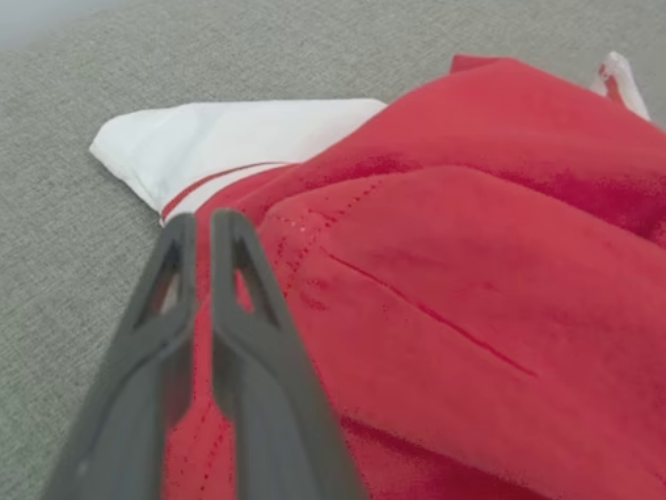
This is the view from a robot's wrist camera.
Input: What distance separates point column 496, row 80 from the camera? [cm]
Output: ~19.0 centimeters
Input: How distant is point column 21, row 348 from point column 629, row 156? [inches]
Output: ~6.9 inches
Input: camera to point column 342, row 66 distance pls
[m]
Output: ~0.317 meters
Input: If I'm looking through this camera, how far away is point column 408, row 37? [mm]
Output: ~343 millimeters
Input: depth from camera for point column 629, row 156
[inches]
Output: ~6.7 inches
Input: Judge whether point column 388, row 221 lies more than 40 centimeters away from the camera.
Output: No
